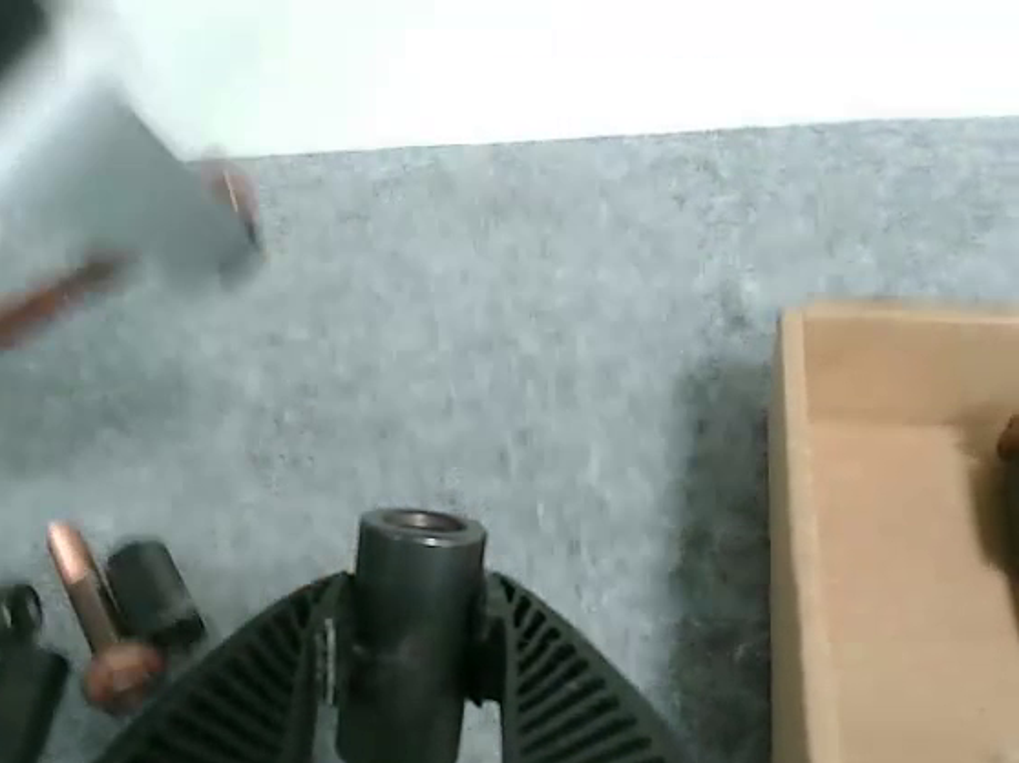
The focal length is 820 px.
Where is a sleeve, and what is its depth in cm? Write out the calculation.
Position in the image: (415, 564)
Opposite edges: (353, 636), (469, 654)
Span in pixels = √((469 − 353)² + (654 − 636)²) = 117 px
Physical span ≈ 1.7 cm
Distance = focal length × physical span / span in pixels = 820 × 1.7 / 117 = 11.9 cm
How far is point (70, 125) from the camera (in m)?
0.114
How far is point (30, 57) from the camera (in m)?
0.105
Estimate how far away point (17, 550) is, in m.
0.251
